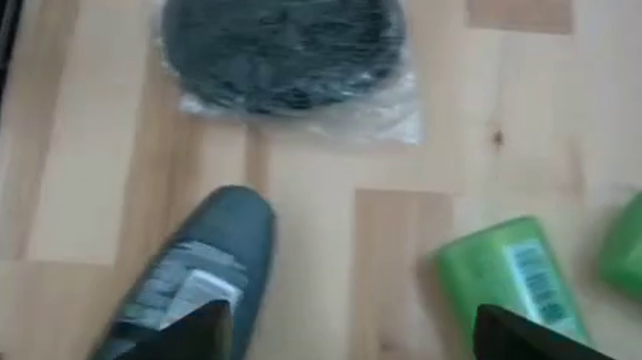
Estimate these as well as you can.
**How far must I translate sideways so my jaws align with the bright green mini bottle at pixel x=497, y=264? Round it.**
right 5 cm

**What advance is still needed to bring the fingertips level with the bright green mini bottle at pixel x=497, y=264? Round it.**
5 cm

